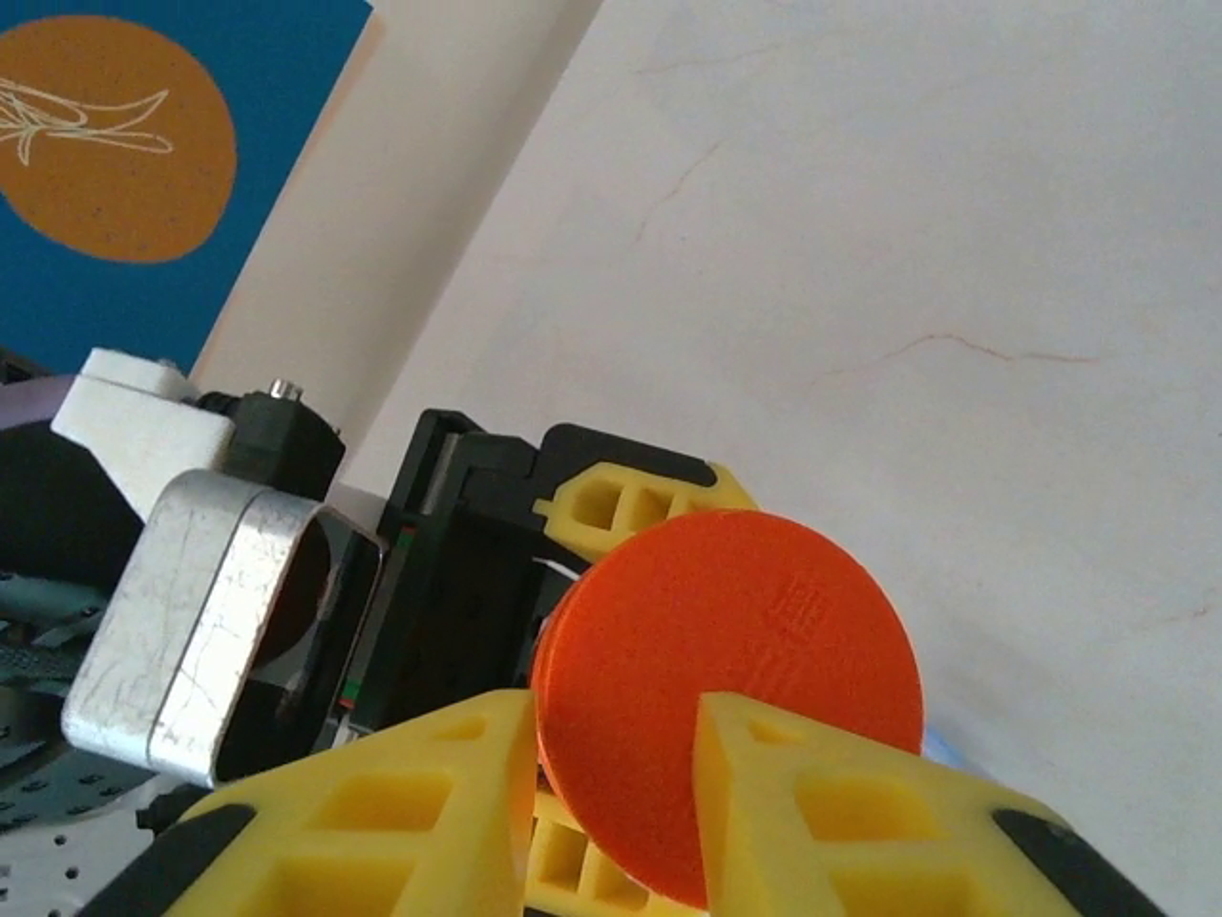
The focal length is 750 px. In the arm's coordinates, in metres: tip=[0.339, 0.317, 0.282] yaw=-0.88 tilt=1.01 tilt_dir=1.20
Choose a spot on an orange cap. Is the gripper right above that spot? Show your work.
Orange cap: at (736, 600)
Spot straight below the gripper: (618, 726)
Offset right in the picture ≈ 0.014 m
Offset up in the picture ≈ 0.016 m
Picture right, in the arm's axes = (cos(yaw), sin(yaw)) = (cos(-0.88), sin(-0.88)) = (0.637, -0.771)
Picture up, in the arm's axes = (-sin(yaw), cos(yaw)) = (0.771, 0.637)
Move = offset right * picture right + offset up * picture up = 0.014 * (0.637, -0.771) + 0.016 * (0.771, 0.637) = (0.021, -0.001) m
New position = tip + move = (0.339, 0.317) + (0.021, -0.001) = (0.360, 0.316) m
Distance to move = sqrt(0.021^2 + (-0.001)^2) = 0.021 m
Lined up (within 0.02 m)? 0.021 >= 0.02, so no
